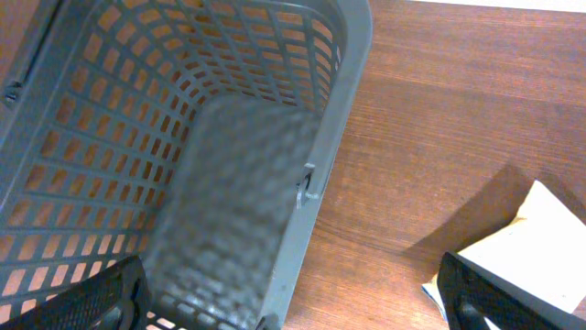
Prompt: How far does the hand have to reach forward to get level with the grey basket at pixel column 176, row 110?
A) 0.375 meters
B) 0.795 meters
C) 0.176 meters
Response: A)

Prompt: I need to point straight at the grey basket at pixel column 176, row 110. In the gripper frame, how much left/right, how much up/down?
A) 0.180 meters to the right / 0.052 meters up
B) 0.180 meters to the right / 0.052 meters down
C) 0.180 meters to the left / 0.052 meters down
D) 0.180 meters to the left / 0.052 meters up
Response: C)

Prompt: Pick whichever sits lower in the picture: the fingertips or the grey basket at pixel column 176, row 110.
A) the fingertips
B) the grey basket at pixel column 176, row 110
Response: A)

